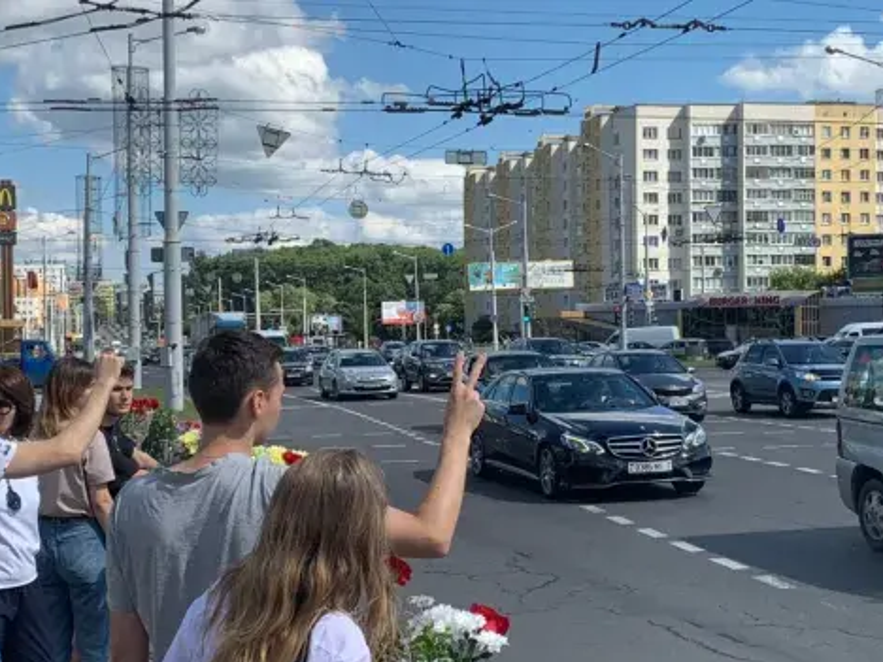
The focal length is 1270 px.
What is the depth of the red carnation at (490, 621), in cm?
374.8
